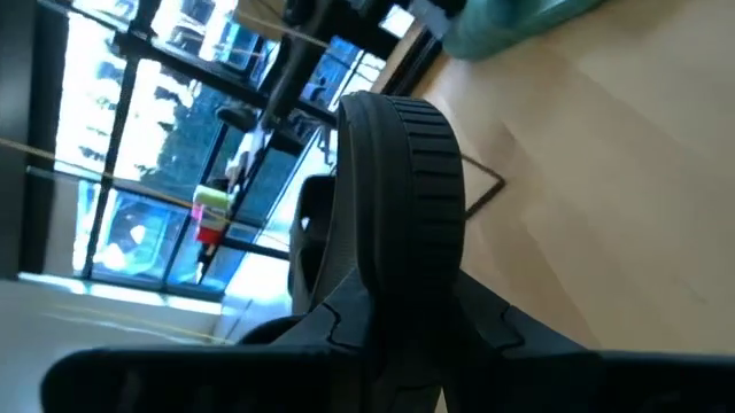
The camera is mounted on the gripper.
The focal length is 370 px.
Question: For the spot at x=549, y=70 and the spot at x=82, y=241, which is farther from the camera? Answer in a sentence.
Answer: The spot at x=82, y=241 is more distant.

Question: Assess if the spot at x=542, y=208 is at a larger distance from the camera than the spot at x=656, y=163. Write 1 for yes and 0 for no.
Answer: 1

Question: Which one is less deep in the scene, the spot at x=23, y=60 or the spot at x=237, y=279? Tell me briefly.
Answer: Going with the spot at x=23, y=60.

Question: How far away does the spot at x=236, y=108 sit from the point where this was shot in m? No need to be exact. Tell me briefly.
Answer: Looks like 2.8 m.

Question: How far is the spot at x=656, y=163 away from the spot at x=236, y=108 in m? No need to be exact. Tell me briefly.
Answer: 2.9 m or so.

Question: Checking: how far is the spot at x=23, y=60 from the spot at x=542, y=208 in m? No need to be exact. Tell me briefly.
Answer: Roughly 3.9 m.

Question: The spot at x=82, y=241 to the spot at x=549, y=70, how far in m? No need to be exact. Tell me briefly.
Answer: Roughly 4.8 m in a straight line.

